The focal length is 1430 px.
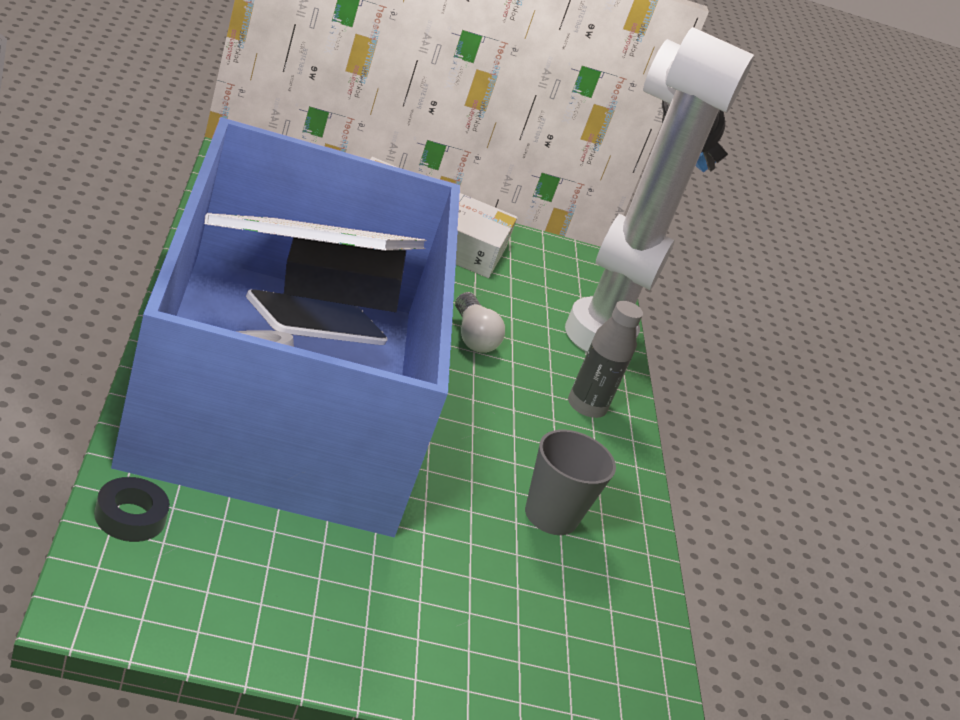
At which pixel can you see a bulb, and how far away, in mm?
(479,324), 1559 mm

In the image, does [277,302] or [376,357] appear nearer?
[277,302]

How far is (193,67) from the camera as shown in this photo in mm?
3751

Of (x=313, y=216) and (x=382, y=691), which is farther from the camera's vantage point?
(x=313, y=216)

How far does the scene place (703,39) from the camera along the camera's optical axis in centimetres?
144.0

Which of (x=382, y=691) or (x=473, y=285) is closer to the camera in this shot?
(x=382, y=691)

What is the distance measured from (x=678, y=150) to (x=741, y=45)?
3.933 meters

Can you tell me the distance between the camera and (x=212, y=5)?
4.103 m

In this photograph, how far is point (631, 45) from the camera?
1.887 meters

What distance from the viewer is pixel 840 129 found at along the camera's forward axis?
4854mm

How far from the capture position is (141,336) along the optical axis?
1182 millimetres

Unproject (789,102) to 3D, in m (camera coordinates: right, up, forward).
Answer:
(1.066, 0.887, 4.915)

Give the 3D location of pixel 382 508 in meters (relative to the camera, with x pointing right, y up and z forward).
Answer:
(-0.088, -0.133, 1.283)

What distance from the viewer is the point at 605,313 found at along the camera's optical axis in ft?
5.389

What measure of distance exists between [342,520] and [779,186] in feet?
10.661

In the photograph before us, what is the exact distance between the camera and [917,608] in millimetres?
2820

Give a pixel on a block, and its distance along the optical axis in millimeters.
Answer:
[344,273], 1383 millimeters

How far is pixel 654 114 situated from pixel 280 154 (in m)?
0.644

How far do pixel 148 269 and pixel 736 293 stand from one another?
4.985ft
